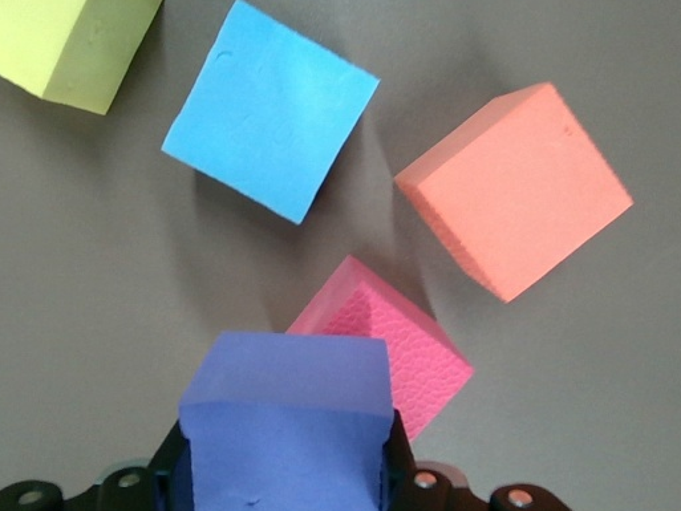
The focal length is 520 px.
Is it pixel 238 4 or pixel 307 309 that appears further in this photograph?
pixel 307 309

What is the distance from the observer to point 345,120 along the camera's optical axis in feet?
0.624

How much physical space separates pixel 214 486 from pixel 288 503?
0.068 ft

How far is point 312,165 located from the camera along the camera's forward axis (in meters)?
0.192

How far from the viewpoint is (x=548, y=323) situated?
271 millimetres

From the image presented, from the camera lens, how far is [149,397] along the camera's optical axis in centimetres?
26.5

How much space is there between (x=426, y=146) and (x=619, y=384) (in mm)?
165

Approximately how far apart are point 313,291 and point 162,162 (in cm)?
9.7

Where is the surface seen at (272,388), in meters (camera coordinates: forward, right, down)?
(0.143, -0.019, 0.037)

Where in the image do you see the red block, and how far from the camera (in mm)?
[412, 353], 205 mm

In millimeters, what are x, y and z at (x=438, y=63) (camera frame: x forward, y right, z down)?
(246, 47, -92)

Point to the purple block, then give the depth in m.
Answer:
(286, 447), 0.135 m

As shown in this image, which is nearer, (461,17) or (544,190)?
(544,190)

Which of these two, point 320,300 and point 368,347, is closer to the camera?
point 368,347

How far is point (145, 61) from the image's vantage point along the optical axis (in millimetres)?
238

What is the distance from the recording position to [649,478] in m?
0.290

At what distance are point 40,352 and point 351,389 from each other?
194mm

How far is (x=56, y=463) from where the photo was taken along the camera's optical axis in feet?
0.880

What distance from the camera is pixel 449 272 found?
26.4 cm
